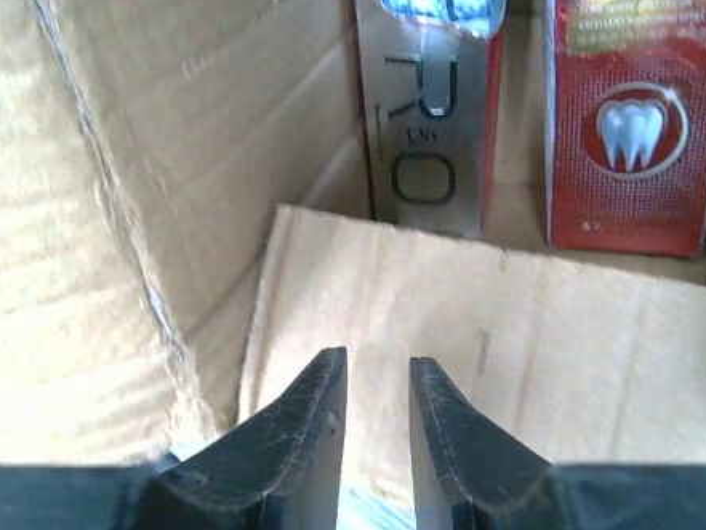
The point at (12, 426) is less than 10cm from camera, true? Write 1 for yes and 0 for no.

0

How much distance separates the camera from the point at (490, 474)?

~7.7cm

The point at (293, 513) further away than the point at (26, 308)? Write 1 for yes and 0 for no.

0

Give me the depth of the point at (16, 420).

~18.3cm

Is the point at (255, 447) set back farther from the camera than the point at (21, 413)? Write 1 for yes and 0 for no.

0

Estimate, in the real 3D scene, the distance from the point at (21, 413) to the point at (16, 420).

~0.3cm

